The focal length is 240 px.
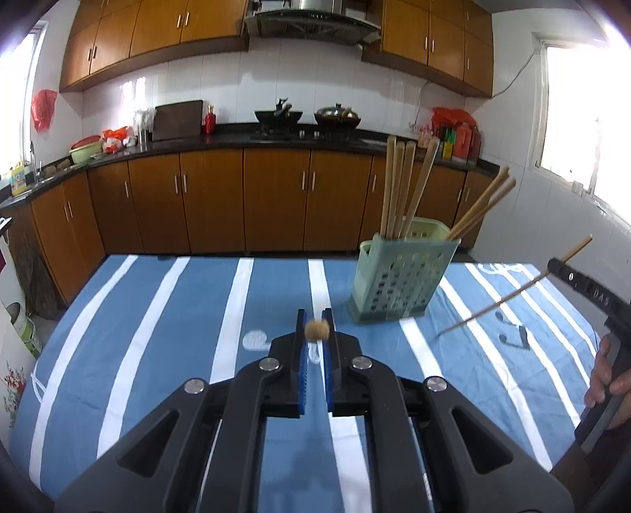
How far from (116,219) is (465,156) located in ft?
8.81

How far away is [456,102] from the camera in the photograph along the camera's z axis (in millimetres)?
1669

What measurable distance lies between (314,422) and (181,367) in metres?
0.17

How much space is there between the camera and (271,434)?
0.19 meters

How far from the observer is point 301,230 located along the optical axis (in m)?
1.54

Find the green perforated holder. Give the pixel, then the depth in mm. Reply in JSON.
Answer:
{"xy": [398, 276], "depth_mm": 304}

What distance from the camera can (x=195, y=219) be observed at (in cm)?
136.2

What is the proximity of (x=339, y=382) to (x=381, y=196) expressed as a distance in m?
1.55

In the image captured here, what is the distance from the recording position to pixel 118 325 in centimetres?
26.7

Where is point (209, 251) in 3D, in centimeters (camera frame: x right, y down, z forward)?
(-69.6, -4.2, 149.9)

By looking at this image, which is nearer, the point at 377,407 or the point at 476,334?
the point at 377,407

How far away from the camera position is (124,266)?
1.263ft

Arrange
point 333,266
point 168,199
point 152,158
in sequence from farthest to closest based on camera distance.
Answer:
point 168,199 > point 152,158 > point 333,266

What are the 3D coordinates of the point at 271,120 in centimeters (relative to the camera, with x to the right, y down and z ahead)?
(-26.9, -84.6, 130.6)

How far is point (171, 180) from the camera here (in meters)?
1.20

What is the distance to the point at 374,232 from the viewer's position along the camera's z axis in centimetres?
163.4

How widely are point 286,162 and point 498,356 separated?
130.4cm

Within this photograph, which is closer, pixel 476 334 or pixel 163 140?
pixel 476 334
